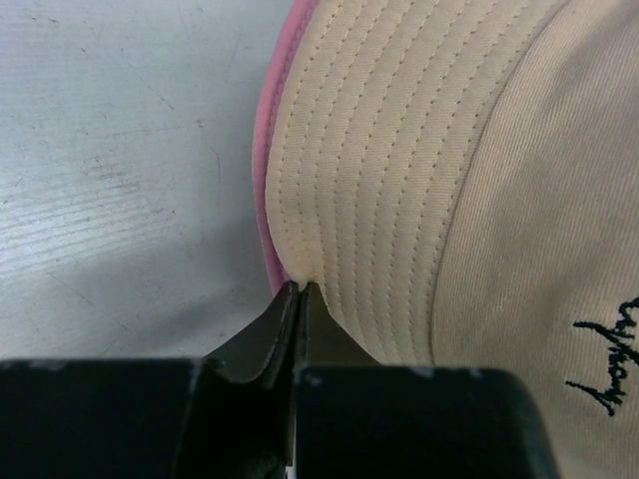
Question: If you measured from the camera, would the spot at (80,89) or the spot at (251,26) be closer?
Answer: the spot at (80,89)

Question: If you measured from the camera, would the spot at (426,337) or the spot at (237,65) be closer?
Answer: the spot at (426,337)

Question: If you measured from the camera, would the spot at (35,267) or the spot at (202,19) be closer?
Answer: the spot at (35,267)

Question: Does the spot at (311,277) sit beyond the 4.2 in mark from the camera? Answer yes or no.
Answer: yes

